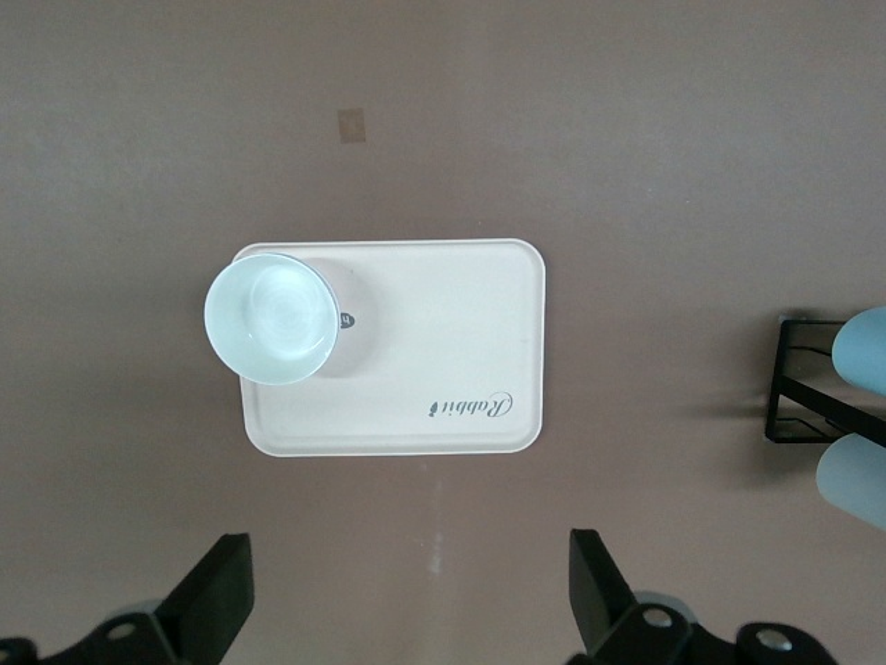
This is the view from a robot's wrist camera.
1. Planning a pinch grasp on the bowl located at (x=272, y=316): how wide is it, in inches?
4.7 inches or so.
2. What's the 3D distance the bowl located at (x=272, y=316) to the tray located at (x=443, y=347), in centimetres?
Somewhere around 17.1 centimetres.
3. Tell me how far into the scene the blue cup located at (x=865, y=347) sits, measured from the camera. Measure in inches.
Estimated at 17.6 inches.
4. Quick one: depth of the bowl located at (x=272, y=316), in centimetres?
Close to 51.9 centimetres.
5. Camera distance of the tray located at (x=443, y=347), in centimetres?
Close to 54.6 centimetres.
